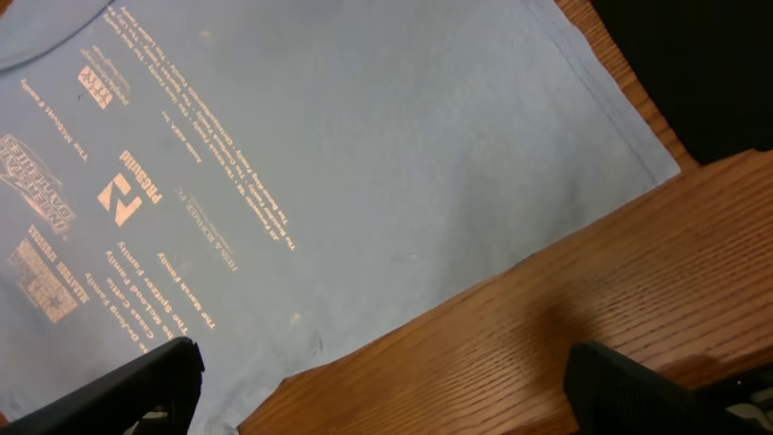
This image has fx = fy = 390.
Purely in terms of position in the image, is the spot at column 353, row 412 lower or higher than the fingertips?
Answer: Lower.
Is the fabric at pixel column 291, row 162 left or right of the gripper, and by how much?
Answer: 2.9 in to the left.
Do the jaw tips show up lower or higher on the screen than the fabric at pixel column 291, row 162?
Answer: Lower.
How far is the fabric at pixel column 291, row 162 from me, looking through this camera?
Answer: 12.4 in.
